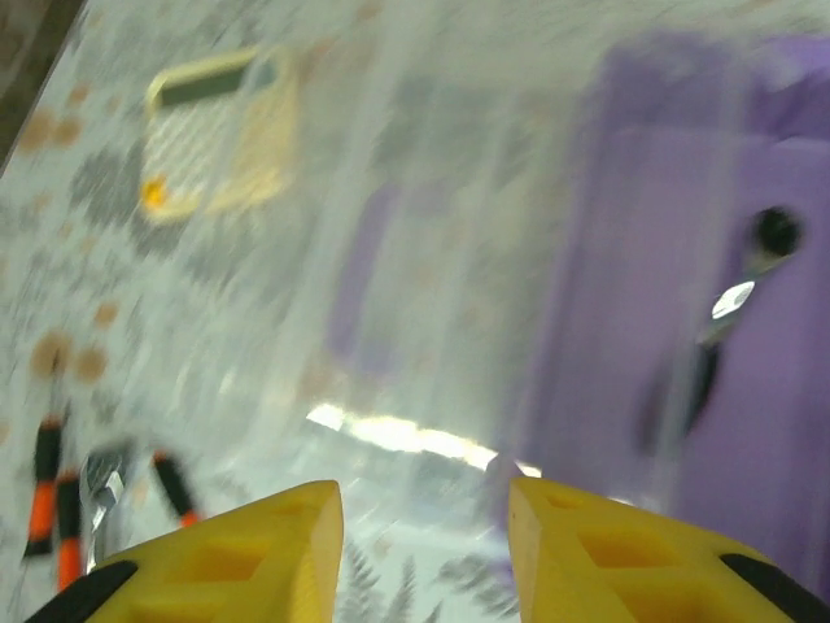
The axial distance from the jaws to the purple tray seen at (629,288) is 195 mm.
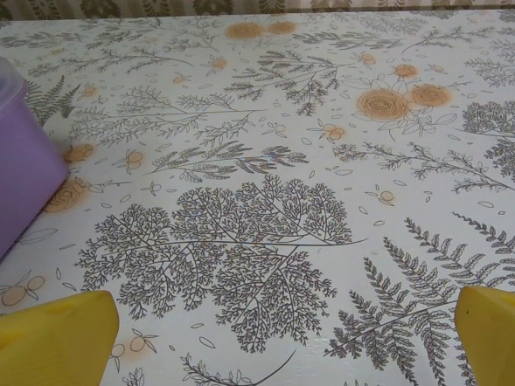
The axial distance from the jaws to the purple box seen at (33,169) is 115 mm.
